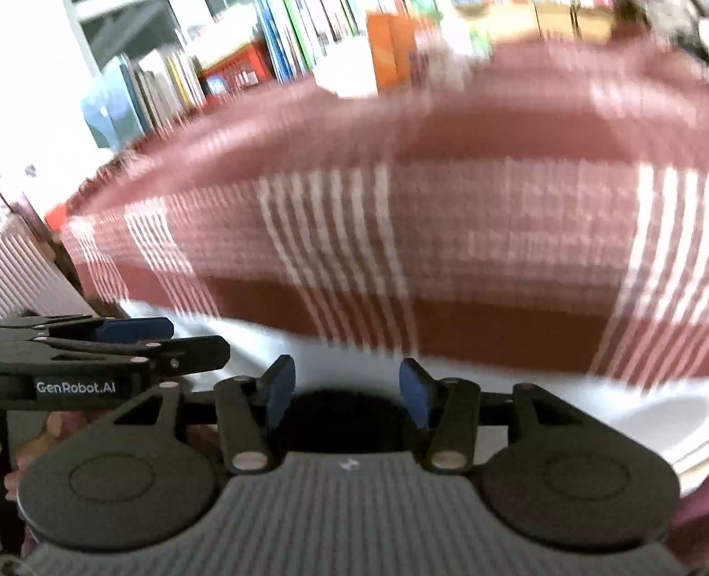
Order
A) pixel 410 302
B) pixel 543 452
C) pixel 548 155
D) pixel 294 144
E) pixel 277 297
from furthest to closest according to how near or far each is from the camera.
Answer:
pixel 277 297
pixel 294 144
pixel 410 302
pixel 548 155
pixel 543 452

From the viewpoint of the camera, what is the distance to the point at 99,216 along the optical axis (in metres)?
0.333

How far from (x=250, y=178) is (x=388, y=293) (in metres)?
0.119

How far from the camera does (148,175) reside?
368 mm

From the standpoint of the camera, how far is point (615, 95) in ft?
0.529

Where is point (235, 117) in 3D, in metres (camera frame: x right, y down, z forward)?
(-0.183, -0.262, 0.452)

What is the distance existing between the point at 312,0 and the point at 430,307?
780 mm

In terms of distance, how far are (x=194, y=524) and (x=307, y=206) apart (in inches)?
6.68

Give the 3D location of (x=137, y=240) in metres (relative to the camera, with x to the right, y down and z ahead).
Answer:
(-0.233, -0.050, 0.310)

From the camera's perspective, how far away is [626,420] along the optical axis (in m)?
0.267

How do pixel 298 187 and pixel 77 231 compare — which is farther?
pixel 77 231

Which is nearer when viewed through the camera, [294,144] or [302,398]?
[294,144]

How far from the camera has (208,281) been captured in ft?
0.978

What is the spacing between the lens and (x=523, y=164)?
129 millimetres

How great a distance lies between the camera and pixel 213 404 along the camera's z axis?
0.079 meters

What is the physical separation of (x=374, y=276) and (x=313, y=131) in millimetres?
136

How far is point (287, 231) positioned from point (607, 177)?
17.7cm

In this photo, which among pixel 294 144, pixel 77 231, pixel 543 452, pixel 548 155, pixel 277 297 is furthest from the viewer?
pixel 77 231

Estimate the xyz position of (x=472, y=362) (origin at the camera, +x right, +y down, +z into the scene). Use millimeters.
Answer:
(80, 51, 218)

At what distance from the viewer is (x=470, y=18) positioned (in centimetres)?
48.1

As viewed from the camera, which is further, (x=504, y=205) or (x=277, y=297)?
(x=277, y=297)

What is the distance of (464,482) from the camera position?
0.049m

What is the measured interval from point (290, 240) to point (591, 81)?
11.00 inches
